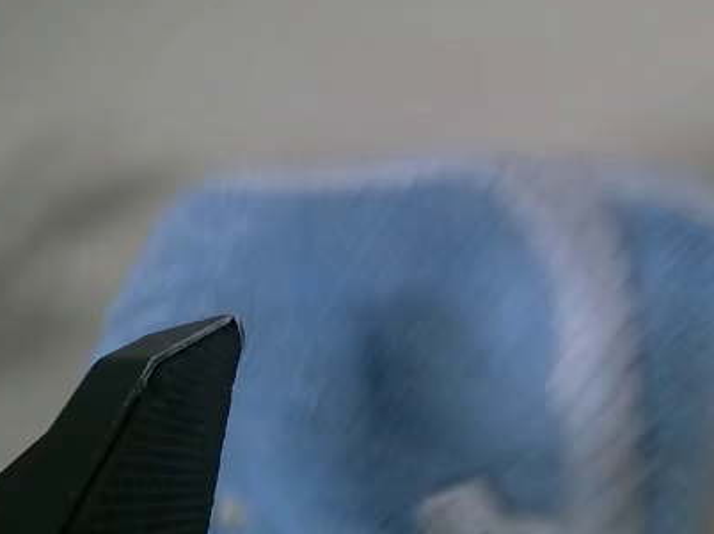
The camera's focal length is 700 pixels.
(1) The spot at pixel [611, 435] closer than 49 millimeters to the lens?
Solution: no
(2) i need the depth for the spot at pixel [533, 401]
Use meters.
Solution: 0.131
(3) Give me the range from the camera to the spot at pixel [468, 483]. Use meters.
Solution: 0.133
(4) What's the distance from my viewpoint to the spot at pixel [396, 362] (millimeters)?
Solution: 150
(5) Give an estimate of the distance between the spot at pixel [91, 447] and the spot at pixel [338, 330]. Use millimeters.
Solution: 96
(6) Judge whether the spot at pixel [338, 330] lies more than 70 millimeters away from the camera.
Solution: yes
